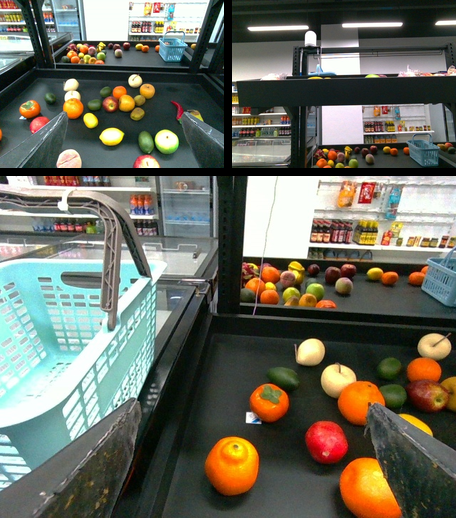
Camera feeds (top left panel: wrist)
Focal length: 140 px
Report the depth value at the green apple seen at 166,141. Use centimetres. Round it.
51

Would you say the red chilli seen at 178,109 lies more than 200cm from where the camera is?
no

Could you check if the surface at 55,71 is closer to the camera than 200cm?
yes

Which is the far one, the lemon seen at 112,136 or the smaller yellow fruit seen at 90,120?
smaller yellow fruit

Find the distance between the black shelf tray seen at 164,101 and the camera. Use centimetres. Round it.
81

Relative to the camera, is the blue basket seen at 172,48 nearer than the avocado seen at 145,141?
no

